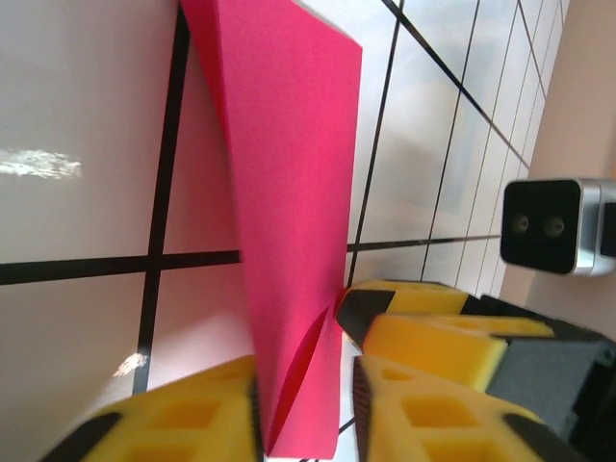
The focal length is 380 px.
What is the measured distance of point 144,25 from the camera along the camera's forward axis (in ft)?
0.25

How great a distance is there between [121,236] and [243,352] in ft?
0.20

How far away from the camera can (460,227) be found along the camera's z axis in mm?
310

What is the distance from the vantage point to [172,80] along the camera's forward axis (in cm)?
8.4

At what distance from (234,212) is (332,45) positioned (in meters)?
0.06

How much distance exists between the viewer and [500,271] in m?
0.53

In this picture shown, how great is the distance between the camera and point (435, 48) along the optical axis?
0.20m

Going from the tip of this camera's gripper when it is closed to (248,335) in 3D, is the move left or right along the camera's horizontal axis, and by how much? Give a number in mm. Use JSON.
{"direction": "left", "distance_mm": 20}

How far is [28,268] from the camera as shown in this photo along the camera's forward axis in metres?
0.07

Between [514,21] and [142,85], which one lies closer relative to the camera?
[142,85]

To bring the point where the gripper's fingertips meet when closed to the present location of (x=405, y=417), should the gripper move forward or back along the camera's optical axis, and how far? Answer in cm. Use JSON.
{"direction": "back", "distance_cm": 2.9}

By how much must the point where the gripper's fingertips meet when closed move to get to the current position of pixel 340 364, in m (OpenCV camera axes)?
(0.014, 0.025, 0.078)

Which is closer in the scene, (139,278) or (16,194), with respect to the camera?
(16,194)

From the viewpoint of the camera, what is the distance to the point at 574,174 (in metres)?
0.57

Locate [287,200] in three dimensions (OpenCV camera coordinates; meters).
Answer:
(-0.005, -0.009, 0.102)

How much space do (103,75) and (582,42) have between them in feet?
2.37

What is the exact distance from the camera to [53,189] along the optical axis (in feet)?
0.23

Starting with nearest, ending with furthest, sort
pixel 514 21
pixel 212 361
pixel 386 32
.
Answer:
pixel 212 361, pixel 386 32, pixel 514 21

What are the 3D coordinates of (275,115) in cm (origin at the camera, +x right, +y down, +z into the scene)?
(-0.7, -2.8, 9.0)

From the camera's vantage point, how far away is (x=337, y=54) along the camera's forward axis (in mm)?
117

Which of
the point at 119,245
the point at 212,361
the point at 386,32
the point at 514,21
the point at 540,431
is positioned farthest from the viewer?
the point at 514,21

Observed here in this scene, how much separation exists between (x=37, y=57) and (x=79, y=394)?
0.07 metres

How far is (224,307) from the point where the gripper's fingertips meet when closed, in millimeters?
34

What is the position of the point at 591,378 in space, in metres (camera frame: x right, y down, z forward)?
(0.096, 0.049, 0.126)

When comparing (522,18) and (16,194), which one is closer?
(16,194)

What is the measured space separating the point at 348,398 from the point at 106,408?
157 mm
